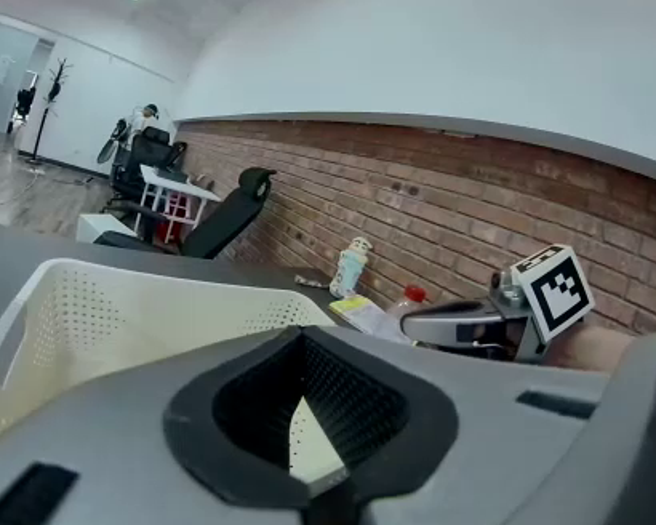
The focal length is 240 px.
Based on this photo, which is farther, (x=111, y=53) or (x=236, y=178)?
(x=111, y=53)

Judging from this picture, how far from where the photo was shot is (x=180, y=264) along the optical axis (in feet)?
1.911

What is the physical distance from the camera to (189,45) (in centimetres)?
283.4

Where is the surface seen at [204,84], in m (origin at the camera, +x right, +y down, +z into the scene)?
(-1.588, -2.272, 2.321)

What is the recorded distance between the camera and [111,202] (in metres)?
2.334

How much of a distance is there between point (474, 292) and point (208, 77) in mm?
3427

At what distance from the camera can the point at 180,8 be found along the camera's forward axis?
2034 millimetres

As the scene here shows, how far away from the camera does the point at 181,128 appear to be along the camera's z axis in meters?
3.165

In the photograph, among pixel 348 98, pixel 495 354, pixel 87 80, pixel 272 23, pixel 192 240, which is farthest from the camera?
pixel 87 80

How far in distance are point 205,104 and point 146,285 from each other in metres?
2.774

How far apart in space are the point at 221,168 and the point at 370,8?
1.650 metres

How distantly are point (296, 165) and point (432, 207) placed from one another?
768 mm

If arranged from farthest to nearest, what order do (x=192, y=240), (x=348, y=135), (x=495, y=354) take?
1. (x=192, y=240)
2. (x=348, y=135)
3. (x=495, y=354)

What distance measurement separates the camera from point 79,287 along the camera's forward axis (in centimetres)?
20.0

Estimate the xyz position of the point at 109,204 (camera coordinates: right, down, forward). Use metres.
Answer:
(-2.777, -0.619, 2.306)

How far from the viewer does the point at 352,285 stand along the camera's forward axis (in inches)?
33.74

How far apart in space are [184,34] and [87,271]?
5259 millimetres

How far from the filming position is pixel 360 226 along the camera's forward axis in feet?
3.181

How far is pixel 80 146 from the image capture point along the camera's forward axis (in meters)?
2.516

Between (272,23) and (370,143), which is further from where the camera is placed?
(272,23)

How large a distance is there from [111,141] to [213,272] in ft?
13.795

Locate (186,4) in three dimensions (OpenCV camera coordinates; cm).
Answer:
(-204.7, -377.7, 192.2)
